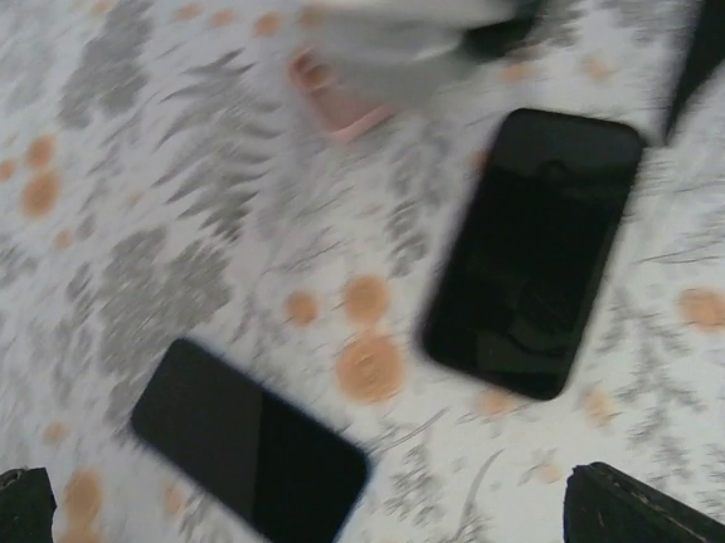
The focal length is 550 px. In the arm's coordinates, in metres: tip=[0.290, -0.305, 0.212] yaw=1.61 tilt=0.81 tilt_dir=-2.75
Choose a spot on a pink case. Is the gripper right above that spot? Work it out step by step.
Pink case: pixel (332, 109)
Going straight down, the gripper lands at: (445, 481)
Gap right in the image ~ -0.050 m
Gap up in the image ~ 0.231 m
Image right, in the arm's axes = (cos(yaw), sin(yaw)) = (cos(1.61), sin(1.61)) = (-0.039, 0.999)
Image up, in the arm's axes = (-sin(yaw), cos(yaw)) = (-0.999, -0.039)
Move = gap right * image right + gap up * image up = -0.050 * (-0.039, 0.999) + 0.231 * (-0.999, -0.039) = (-0.229, -0.059) m
Target = tip + move = (0.290, -0.305) + (-0.229, -0.059) = (0.061, -0.364) m
Length of the move = sqrt((-0.229)**2 + (-0.059)**2) = 0.236 m
Lined up (within 0.02 m)? 0.236 >= 0.02, so no
